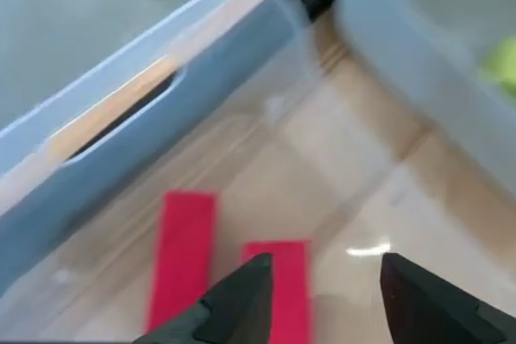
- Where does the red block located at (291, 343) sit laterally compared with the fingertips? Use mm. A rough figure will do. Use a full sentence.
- The left/right gap between the gripper fingers and the red block located at (291, 343) measures 14 millimetres left.
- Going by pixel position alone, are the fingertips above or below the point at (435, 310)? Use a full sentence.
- The fingertips appear above the point at (435, 310) in the photo.
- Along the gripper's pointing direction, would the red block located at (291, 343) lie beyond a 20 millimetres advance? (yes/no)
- yes
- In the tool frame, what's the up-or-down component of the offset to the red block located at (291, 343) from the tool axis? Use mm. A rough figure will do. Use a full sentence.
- In the wrist camera image, the vertical offset of the red block located at (291, 343) from the gripper's pointing line is 60 millimetres down.
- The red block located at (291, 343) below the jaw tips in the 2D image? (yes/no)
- Yes.
